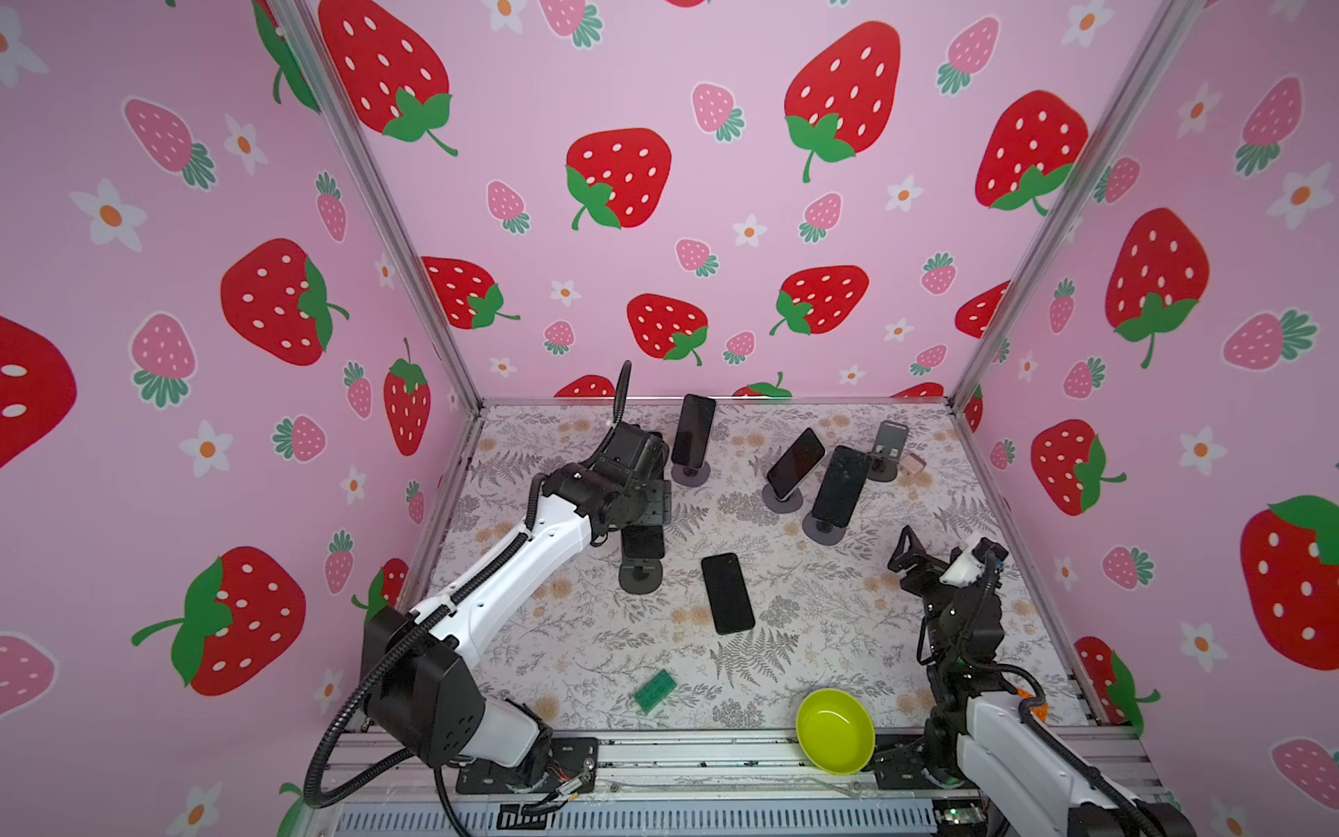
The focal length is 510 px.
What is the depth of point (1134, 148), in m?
0.80
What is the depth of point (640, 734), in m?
0.79
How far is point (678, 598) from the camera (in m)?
0.92
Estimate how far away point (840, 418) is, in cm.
121.0
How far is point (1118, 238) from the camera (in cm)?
80.4
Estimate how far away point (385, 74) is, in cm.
75.7
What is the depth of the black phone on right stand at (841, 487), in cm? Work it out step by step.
Physical size ≈ 15.2 cm
Opposite edges: (828, 526), (854, 448)
Apparent size = √((854 − 828)² + (526 − 448)²) = 82 px
Distance from the camera = focal length × physical size ÷ apparent size = 510 × 15.2 ÷ 82 = 94.5 cm
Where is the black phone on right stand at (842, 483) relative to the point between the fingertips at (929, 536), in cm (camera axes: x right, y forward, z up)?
-11.3, 10.0, 8.1
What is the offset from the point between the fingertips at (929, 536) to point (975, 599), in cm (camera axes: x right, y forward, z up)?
-2.8, -18.5, -5.0
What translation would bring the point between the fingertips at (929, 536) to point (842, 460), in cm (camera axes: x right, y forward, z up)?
-11.5, 9.5, 12.3
